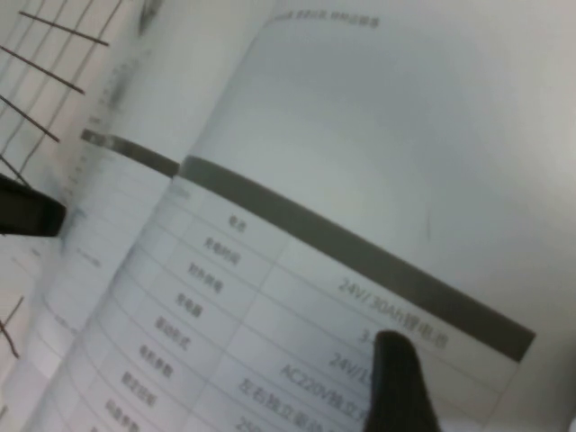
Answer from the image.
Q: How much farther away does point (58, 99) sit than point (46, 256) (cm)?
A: From the viewpoint, point (58, 99) is farther than point (46, 256) by approximately 12 centimeters.
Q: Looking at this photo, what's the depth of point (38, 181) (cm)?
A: In this image, the depth of point (38, 181) is roughly 44 centimeters.
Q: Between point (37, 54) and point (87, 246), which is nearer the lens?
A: Of point (37, 54) and point (87, 246), the one nearer the lens is point (87, 246).
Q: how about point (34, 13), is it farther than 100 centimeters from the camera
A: no
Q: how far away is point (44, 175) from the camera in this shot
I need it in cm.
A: Relative to the camera, point (44, 175) sits at a depth of 43 centimeters.
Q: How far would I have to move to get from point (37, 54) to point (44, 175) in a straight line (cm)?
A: Straight-line distance, point (37, 54) to point (44, 175): 17 centimeters.
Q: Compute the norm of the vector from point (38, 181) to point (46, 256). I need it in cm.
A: The estimated distance from point (46, 256) to point (38, 181) is 11 centimeters.
